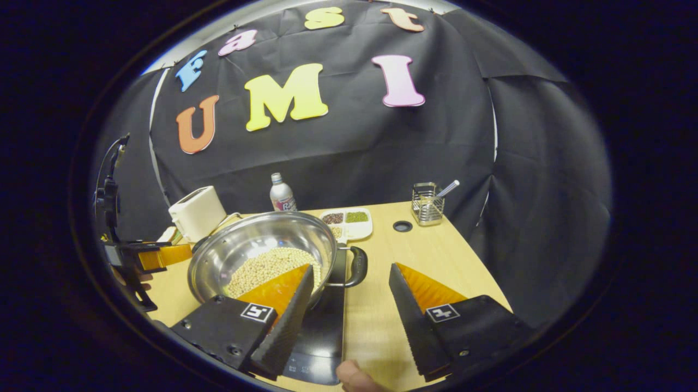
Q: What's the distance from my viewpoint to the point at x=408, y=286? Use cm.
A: The camera is 10.1 centimeters from the point at x=408, y=286.
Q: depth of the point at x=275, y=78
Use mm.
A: About 526 millimeters.
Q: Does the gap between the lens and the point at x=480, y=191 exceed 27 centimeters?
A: yes
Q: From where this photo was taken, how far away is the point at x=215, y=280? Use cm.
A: Depth: 22.1 centimeters.
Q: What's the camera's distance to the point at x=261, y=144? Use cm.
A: The camera is 64.6 centimeters from the point at x=261, y=144.
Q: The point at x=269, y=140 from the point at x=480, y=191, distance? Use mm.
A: Around 991 millimeters, point to point.
